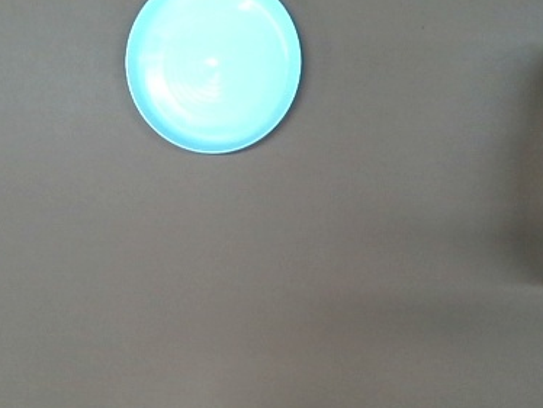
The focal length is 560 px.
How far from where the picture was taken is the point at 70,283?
0.646 meters

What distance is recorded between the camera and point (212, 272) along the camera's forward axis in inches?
25.29

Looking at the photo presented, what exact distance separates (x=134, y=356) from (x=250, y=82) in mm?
345

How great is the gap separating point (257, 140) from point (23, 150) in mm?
266

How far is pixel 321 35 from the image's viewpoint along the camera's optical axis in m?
0.614

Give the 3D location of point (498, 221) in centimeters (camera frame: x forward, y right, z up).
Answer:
(63.2, 24.9, -2.0)

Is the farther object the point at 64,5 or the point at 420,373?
the point at 420,373

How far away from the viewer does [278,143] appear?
62.6 centimetres

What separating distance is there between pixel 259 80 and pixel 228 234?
17.1 centimetres

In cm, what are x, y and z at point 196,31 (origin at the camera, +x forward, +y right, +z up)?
(60.8, -8.0, 18.2)

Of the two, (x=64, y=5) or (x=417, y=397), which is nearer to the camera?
(x=64, y=5)

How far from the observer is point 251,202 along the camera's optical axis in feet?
2.078

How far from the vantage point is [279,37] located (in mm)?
603

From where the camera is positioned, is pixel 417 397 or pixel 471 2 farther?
pixel 417 397

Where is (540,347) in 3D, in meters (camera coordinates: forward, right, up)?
(0.647, 0.308, -0.165)

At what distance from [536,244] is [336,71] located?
0.292 m

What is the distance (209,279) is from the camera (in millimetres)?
644

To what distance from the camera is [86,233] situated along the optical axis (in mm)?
639

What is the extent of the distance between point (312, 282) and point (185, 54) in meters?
0.287

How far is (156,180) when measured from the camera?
0.632m

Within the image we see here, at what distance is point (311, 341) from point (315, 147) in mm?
224
